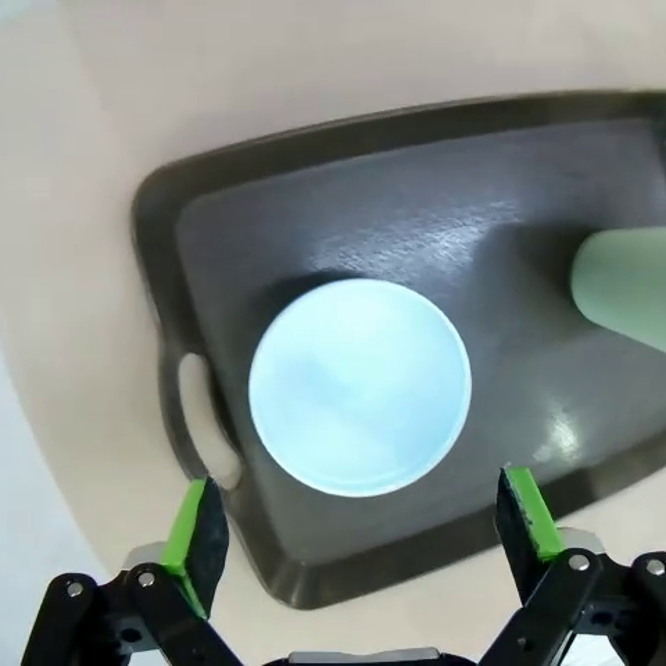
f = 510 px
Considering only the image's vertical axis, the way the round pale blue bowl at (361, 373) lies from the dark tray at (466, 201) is down.
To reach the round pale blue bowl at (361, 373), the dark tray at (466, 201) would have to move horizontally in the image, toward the left.
